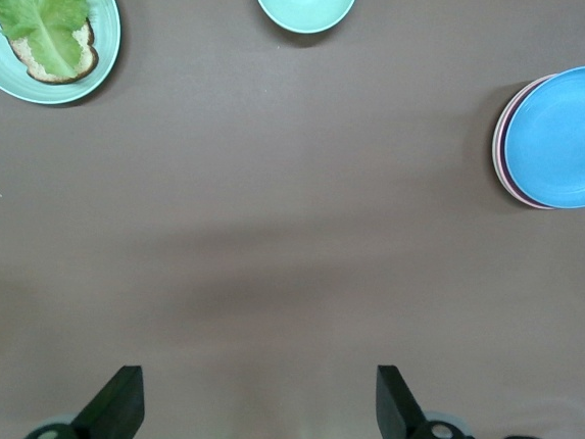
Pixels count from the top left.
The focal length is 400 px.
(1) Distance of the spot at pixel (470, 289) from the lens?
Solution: 658mm
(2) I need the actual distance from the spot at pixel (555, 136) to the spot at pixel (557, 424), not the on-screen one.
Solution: 533mm
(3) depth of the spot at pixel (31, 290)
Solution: 588mm
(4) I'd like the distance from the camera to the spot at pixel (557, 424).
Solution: 734mm
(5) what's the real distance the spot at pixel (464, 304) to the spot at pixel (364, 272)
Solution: 184mm
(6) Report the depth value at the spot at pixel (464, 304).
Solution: 663mm
